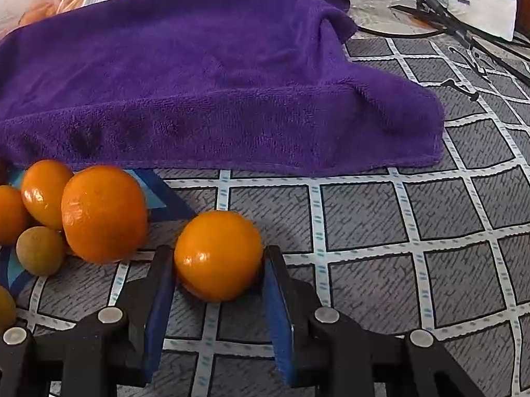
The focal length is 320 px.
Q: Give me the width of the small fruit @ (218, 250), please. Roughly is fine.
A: 3 centimeters
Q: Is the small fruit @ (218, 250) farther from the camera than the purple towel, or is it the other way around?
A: the purple towel
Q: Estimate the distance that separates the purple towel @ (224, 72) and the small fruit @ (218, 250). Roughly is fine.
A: 14 centimeters
